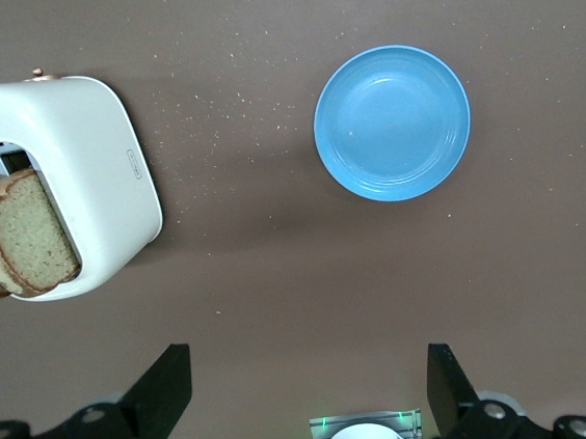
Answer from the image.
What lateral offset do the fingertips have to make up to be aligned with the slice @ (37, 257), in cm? Left: 26.4 cm.
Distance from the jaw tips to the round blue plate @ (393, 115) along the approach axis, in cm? Roughly 37.2 cm.
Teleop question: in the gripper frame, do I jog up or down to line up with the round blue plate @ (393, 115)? Up.
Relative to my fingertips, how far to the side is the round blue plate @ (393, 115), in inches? Right: 3.3 in.
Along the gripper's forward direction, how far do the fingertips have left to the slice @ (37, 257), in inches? Roughly 8.0 in.
